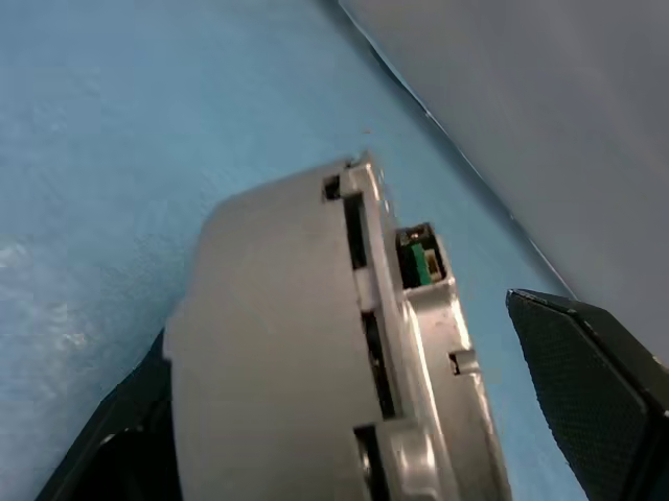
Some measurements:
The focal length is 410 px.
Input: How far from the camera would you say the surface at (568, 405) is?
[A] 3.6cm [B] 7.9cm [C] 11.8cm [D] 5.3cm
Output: B
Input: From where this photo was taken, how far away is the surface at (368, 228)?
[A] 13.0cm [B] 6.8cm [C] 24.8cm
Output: B
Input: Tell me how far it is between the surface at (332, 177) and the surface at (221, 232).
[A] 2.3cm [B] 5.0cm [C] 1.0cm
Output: A
